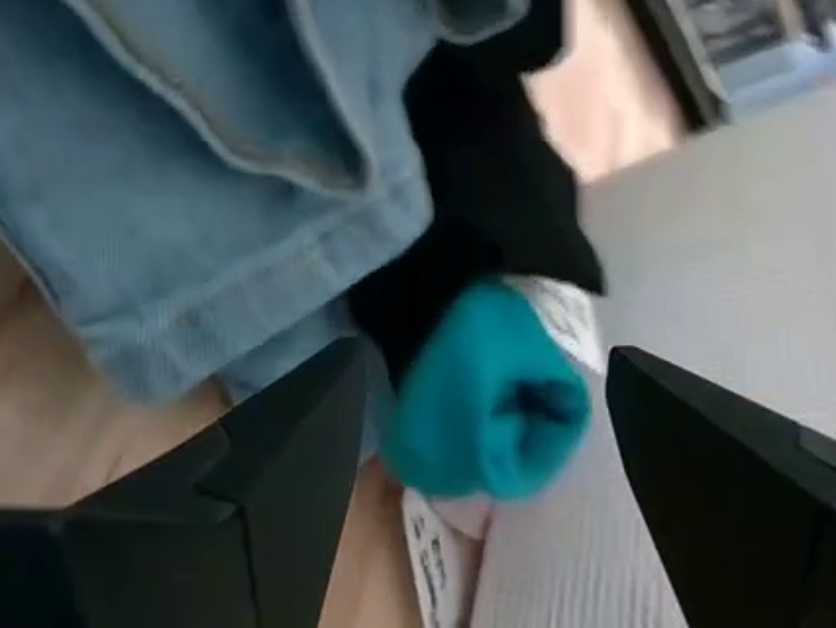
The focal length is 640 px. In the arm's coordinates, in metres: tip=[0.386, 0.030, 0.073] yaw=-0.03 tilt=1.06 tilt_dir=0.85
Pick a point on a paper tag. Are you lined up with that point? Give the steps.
Paper tag: pixel (440, 560)
Where the gripper would land, going straight down: (209, 430)
Gap right in the image ≈ 0.086 m
Gap up in the image ≈ -0.032 m
Image right, in the arm's axes = (cos(yaw), sin(yaw)) = (cos(-0.03), sin(-0.03)) = (1.000, -0.030)
Image up, in the arm's axes = (-sin(yaw), cos(yaw)) = (0.030, 1.000)
Move = gap right × image right + gap up × image up = 0.086 × (1.000, -0.030) + (-0.032) × (0.030, 1.000) = (0.085, -0.035) m
Target = tip + move = (0.386, 0.030) + (0.085, -0.035) = (0.471, -0.005) m
Distance to move = √(0.085² + (-0.035)²) = 0.092 m
Lined up (within 0.02 m)? 0.092 ≥ 0.02, so no
